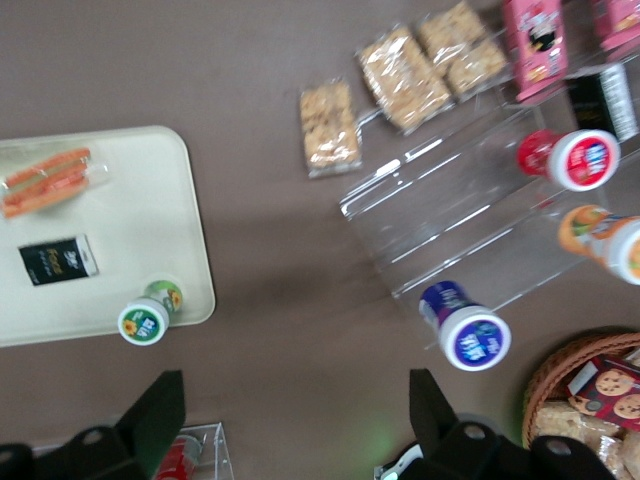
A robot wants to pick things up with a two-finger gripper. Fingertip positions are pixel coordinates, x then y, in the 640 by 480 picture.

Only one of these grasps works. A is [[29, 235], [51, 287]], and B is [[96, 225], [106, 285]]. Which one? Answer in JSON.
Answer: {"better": "A", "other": "slips"}

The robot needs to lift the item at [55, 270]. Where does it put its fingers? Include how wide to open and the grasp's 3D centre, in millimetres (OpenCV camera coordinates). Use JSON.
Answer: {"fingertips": [[54, 230], [72, 284]], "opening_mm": 75, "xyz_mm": [-342, 23, 502]}

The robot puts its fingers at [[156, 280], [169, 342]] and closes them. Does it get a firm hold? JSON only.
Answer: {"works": true}

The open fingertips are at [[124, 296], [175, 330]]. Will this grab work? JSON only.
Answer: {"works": true}

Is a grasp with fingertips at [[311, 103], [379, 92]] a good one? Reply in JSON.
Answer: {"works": false, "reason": "finger_hits_object"}

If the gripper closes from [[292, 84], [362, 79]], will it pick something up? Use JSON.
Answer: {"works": false, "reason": "slips"}

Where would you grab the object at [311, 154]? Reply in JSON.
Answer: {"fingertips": [[294, 131], [363, 123]]}

